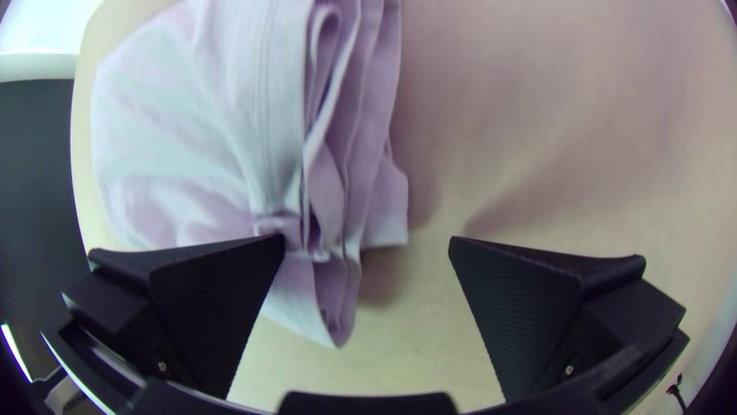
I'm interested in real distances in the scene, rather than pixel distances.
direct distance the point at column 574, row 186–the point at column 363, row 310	13cm
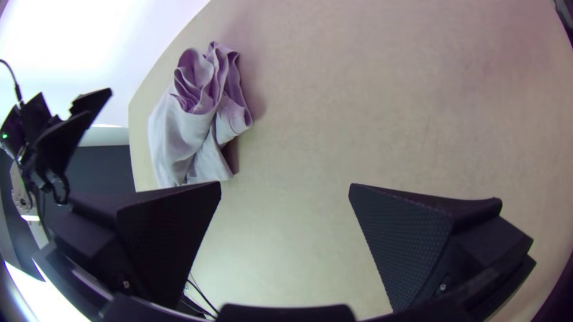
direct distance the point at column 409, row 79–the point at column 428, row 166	8cm
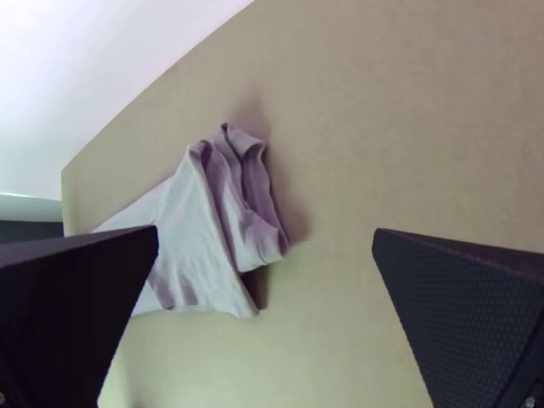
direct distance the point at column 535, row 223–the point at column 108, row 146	67cm
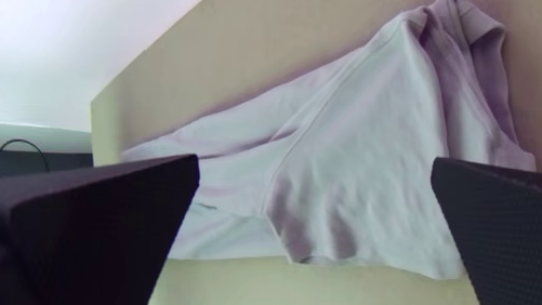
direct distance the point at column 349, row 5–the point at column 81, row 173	29cm
